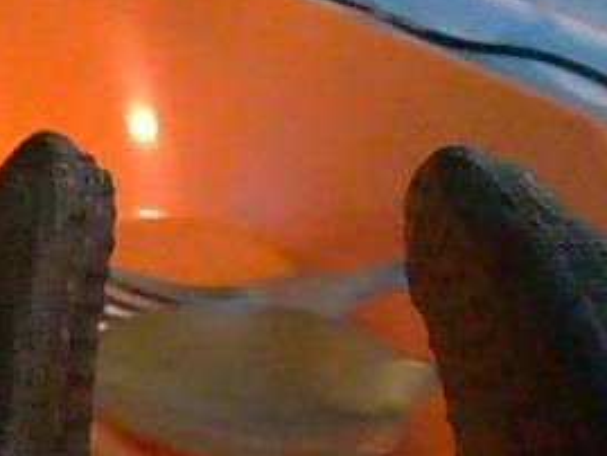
<question>what depth is the surface at [531, 323] at
(a) 11.5cm
(b) 7.7cm
(c) 5.2cm
(d) 17.1cm</question>
<answer>(b)</answer>
<question>Measure the straight-line distance from the surface at [531, 323] to the surface at [569, 32].
(a) 163.4cm
(b) 105.3cm
(c) 67.8cm
(d) 43.7cm</question>
<answer>(d)</answer>
<question>I'm trying to tell which is farther from the camera, the surface at [93, 265] or the surface at [569, 32].
(a) the surface at [93, 265]
(b) the surface at [569, 32]</question>
<answer>(b)</answer>
<question>Could you check if the surface at [515, 391] is closer to the camera than 3.2cm?
(a) No
(b) Yes</question>
<answer>(a)</answer>
